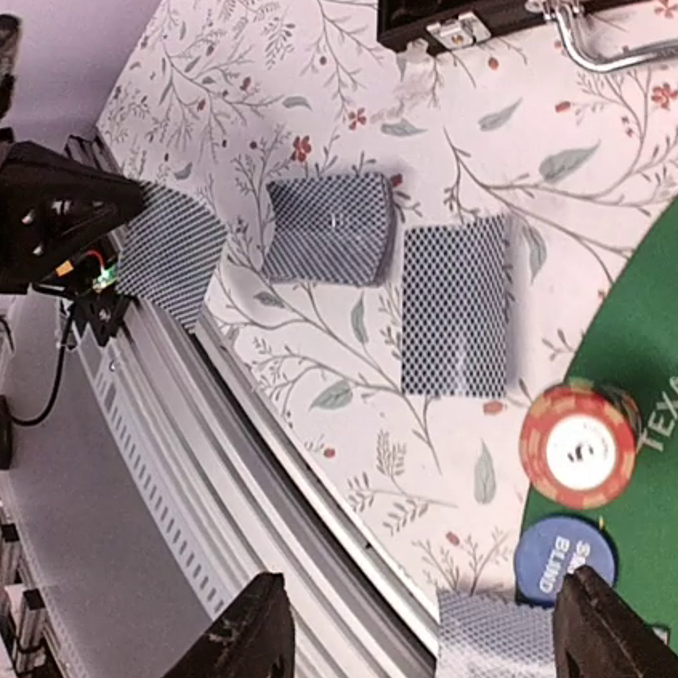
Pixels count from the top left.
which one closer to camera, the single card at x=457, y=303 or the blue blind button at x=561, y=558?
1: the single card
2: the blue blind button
2
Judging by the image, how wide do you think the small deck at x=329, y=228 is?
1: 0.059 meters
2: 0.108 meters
1
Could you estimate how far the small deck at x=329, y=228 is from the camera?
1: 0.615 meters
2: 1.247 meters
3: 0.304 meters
3
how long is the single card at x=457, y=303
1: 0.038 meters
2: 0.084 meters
2
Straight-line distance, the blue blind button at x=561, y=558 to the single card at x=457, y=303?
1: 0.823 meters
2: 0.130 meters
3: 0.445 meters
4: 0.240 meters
2
